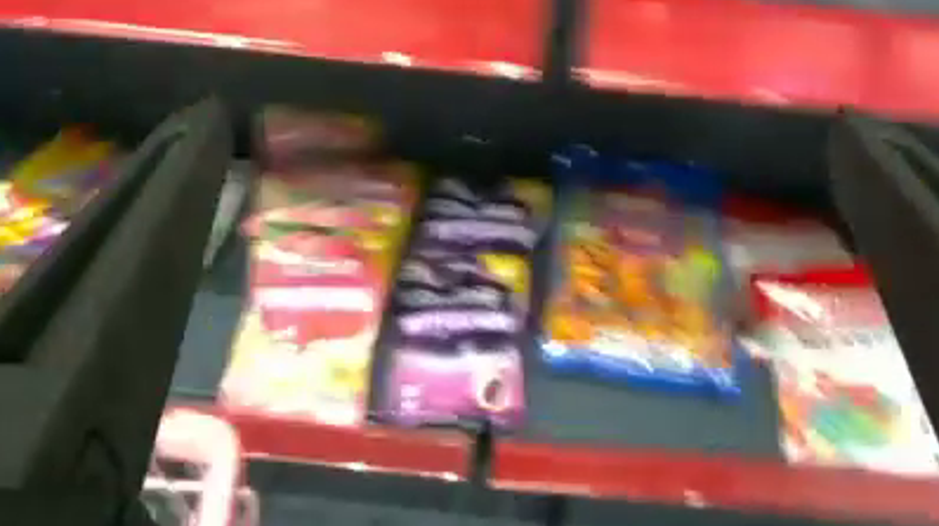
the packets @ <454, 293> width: 0.124 m.
